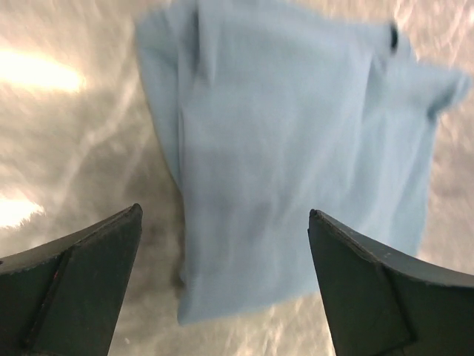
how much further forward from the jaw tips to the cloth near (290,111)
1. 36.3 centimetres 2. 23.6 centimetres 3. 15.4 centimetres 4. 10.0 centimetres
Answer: 4
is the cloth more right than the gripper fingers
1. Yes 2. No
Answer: 1
